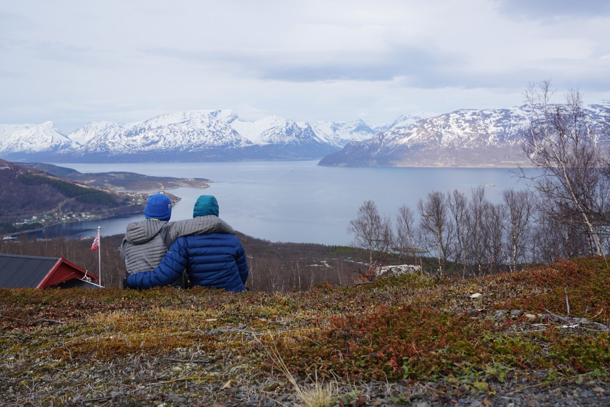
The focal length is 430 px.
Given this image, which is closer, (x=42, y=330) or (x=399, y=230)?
(x=42, y=330)

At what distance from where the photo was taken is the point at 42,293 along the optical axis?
29.9ft

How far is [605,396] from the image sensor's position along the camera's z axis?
3250mm

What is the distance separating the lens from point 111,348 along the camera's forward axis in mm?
4986

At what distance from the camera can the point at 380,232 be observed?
48.1 m

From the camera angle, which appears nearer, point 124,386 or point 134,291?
point 124,386

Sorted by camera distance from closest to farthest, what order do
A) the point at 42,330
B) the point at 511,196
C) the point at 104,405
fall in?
the point at 104,405, the point at 42,330, the point at 511,196

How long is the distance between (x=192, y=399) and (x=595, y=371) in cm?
340

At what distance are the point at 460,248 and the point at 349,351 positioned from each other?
42104 mm

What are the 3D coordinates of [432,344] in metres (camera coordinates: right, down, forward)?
(1.26, 1.39, 4.22)

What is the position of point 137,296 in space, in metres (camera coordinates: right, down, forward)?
(-3.35, 1.86, 8.52)

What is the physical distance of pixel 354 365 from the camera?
4025 millimetres

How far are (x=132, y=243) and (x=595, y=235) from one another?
19.3m

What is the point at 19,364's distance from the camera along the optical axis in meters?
4.73

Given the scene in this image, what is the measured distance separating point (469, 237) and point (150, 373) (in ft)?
146

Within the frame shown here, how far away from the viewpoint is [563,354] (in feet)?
13.0

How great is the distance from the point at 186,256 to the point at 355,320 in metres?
4.23

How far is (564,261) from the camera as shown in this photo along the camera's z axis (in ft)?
32.1

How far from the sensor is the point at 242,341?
17.1 ft

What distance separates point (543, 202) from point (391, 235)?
20599 millimetres

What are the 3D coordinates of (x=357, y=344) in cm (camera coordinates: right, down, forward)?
(54, 145, 440)

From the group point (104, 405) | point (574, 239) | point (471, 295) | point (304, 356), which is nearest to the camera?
point (104, 405)

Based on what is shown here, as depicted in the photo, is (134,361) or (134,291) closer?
(134,361)
